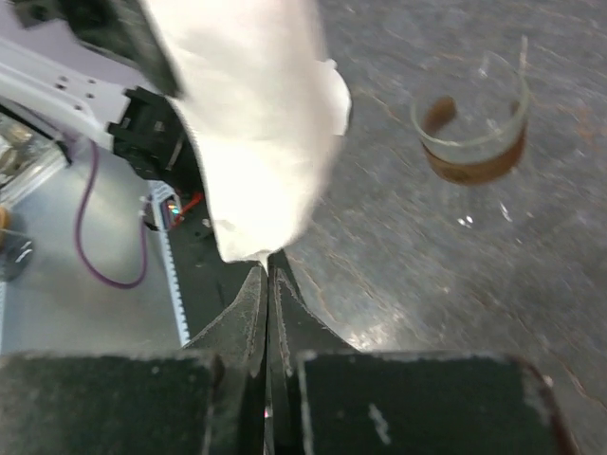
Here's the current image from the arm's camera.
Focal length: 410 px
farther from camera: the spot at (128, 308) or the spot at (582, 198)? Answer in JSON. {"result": "spot at (128, 308)"}
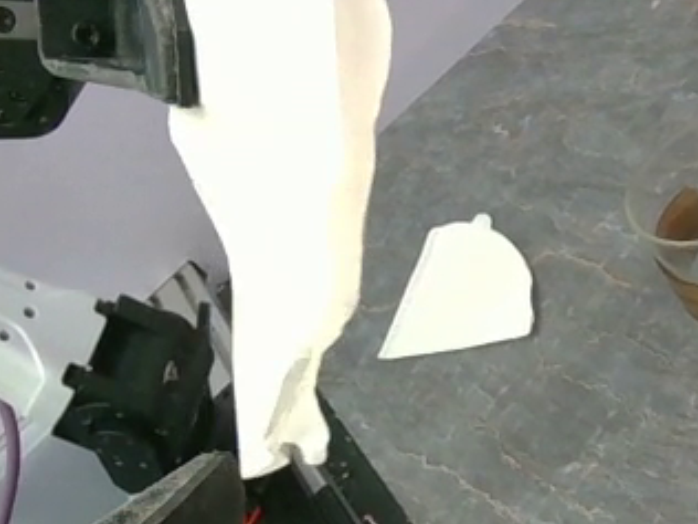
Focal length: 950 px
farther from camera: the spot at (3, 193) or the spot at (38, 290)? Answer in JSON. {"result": "spot at (3, 193)"}
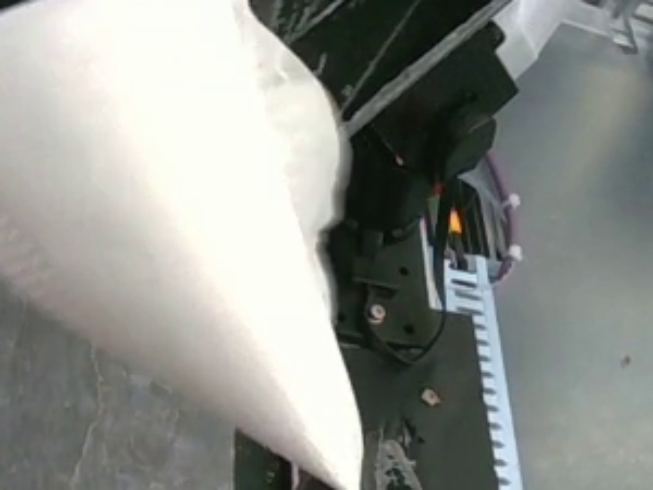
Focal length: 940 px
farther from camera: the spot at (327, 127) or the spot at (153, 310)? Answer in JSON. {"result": "spot at (327, 127)"}
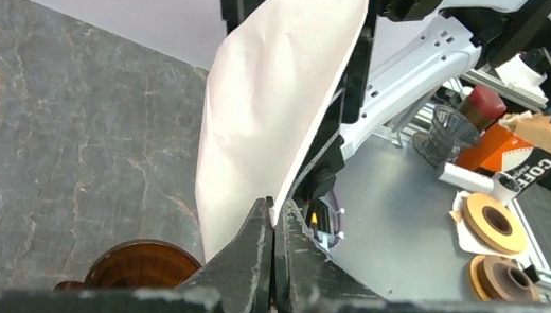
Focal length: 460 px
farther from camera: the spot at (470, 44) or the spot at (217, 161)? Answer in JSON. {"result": "spot at (470, 44)"}
